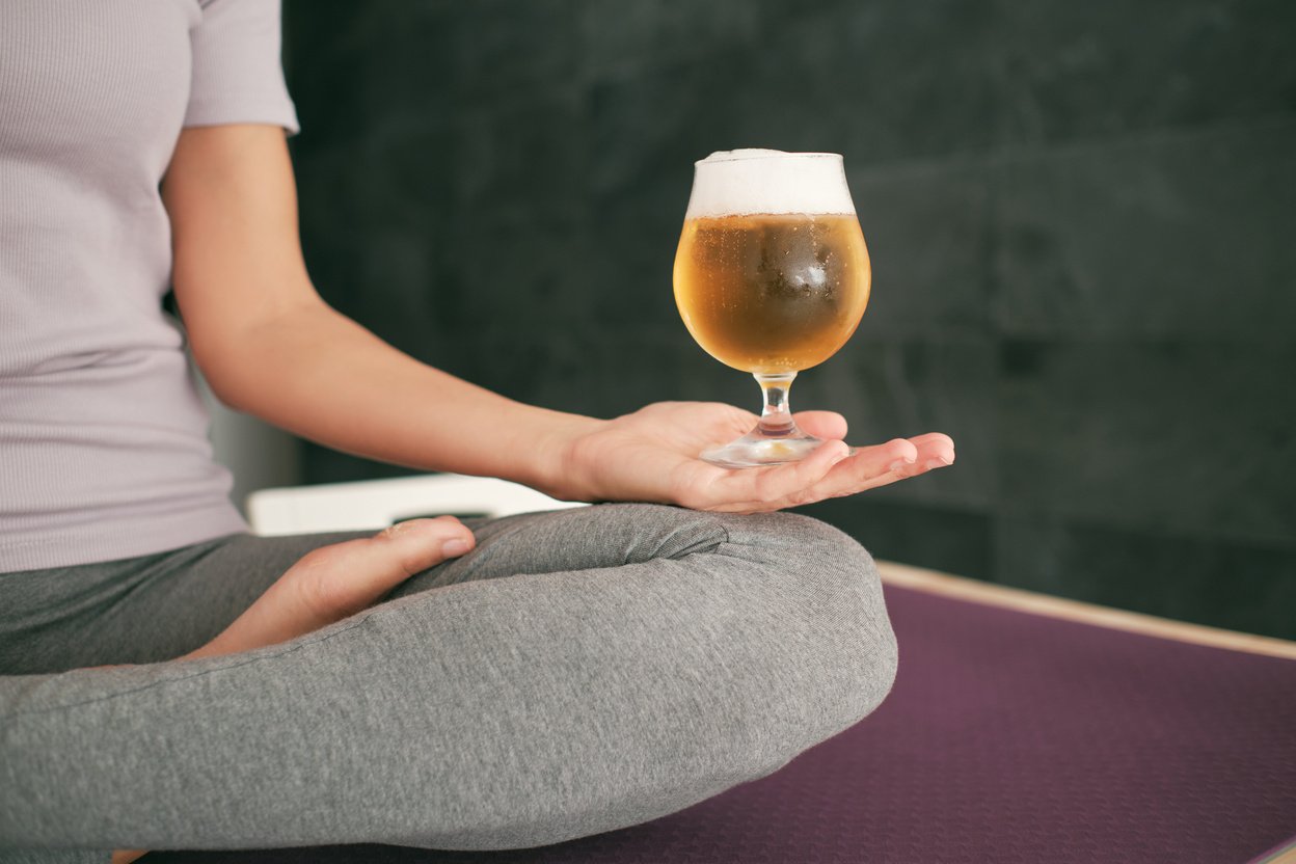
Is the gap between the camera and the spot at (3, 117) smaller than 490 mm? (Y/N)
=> N
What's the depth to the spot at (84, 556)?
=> 948 mm, roughly.
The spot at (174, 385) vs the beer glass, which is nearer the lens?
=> The beer glass is the nearer one.
